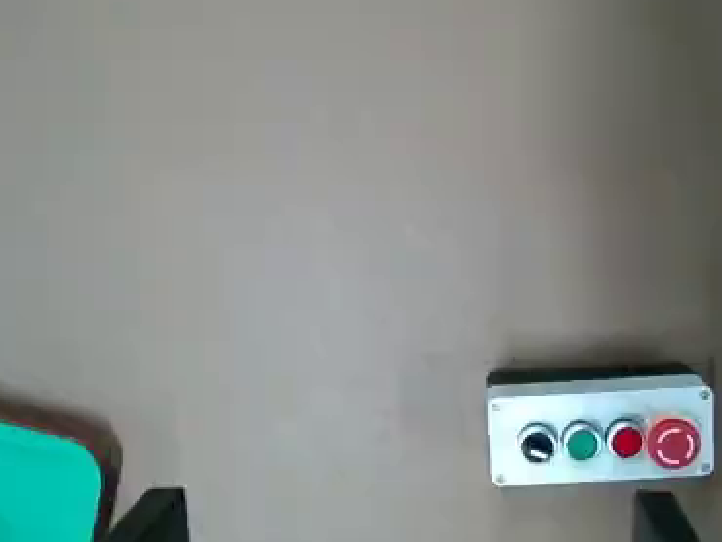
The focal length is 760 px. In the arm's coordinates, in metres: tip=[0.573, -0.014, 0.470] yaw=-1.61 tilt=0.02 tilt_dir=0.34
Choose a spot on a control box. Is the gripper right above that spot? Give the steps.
Control box: pixel (637, 427)
Where the gripper would land: (459, 257)
Error right in the picture ≈ 0.132 m
Error up in the picture ≈ -0.120 m
Picture right, in the arm's axes = (cos(yaw), sin(yaw)) = (cos(-1.61), sin(-1.61)) = (-0.039, -0.999)
Picture up, in the arm's axes = (-sin(yaw), cos(yaw)) = (0.999, -0.039)
Move = error right × picture right + error up × picture up = 0.132 × (-0.039, -0.999) + (-0.120) × (0.999, -0.039) = (-0.125, -0.127) m
New position = tip + move = (0.573, -0.014) + (-0.125, -0.127) = (0.448, -0.141) m
Distance to move = √((-0.125)² + (-0.127)²) = 0.178 m
Lined up (within 0.02 m)? 0.178 ≥ 0.02, so no
